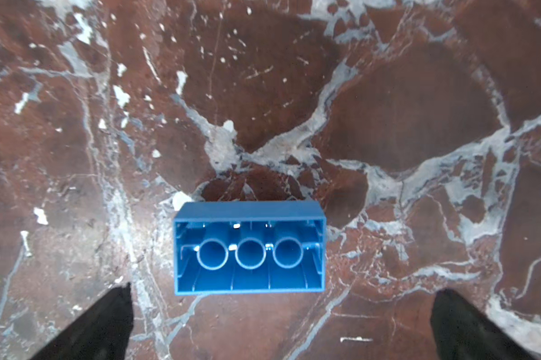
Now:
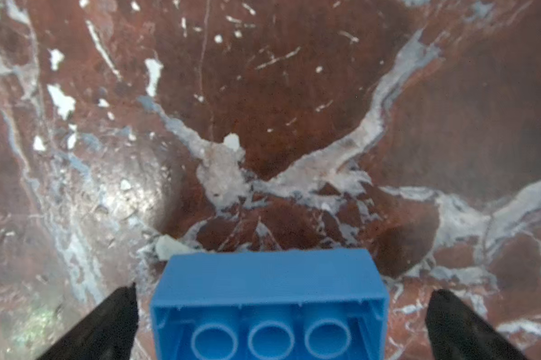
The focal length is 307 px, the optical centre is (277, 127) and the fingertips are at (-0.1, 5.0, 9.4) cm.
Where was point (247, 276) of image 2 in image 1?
[236, 210]
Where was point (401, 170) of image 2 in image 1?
[340, 148]
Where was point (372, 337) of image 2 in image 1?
[317, 251]
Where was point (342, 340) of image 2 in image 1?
[298, 254]
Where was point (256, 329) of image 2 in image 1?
[241, 243]
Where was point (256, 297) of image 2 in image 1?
[241, 217]
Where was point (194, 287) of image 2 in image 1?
[201, 211]
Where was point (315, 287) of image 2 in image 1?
[280, 214]
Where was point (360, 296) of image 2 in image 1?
[308, 218]
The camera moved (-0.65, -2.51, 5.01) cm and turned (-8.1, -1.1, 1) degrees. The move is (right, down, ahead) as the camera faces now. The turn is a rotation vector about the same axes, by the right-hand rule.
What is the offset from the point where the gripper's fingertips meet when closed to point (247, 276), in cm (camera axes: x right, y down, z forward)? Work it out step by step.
Same point in image 1: (236, 210)
Lens distortion: small
Corrected for the turn = (236, 210) rotated by (8.1, 1.1, -1) degrees = (244, 165)
Disparity in y = 165 − 276 = -111 px
Pixels from centre = 165 − 127 = 38 px
Depth = (focal length × move down − pixels from centre × move ahead) / disparity = (307 × (-2.51) − 38 × 5.01) / (-111) = (-770.57 − 190.38) / (-111) = -960.95 / (-111) = 8.7 cm
Right of the camera ≈ -0.9 cm
Down from the camera ≈ 3.9 cm
From the fingertips = (right, down, depth) − fingertips = (-0.9, 3.9, 8.7) − (-0.1, 5.0, 9.4) = (-0.8, -1.1, -0.7) cm
Between the fingers? maybe
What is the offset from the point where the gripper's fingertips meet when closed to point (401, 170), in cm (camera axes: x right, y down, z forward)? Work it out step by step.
Same point in image 1: (340, 148)
Lens distortion: small
Corrected for the turn = (340, 148) rotated by (8.1, 1.1, -1) degrees = (346, 103)
Disparity in y = 103 − 170 = -67 px
Pixels from centre = 103 − 127 = -24 px
Depth = (focal length × move down − pixels from centre × move ahead) / disparity = (307 × (-2.51) − (-24) × 5.01) / (-67) = (-770.57 − (-120.24)) / (-67) = -650.33 / (-67) = 9.7 cm
Right of the camera = (x − centre x) × depth / focal length = (401 − 277) × 9.7 / 307 = 3.9 cm
Down from the camera = (y − centre y) × depth / focal length = (170 − 127) × 9.7 / 307 = 1.4 cm
From the fingertips = (right, down, depth) − fingertips = (3.9, 1.4, 9.7) − (-0.1, 5.0, 9.4) = (4.0, -3.6, 0.3) cm
Between the fingers? no
